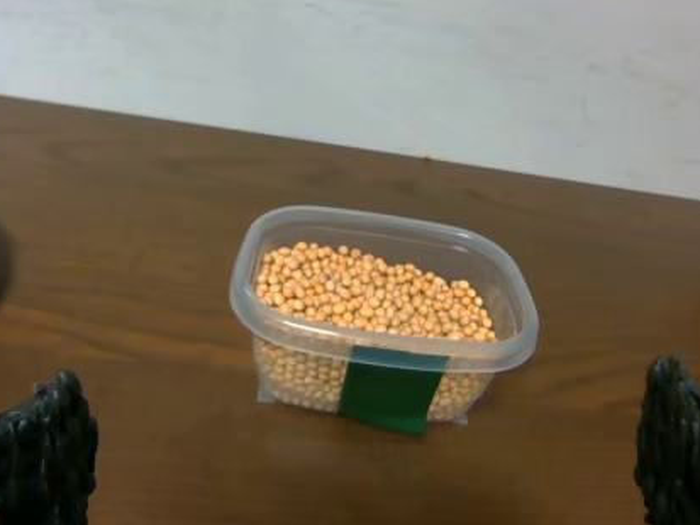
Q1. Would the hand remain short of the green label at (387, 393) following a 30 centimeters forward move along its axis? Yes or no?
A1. no

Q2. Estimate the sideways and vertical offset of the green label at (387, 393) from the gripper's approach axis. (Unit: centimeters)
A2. right by 1.5 centimeters; down by 11.6 centimeters

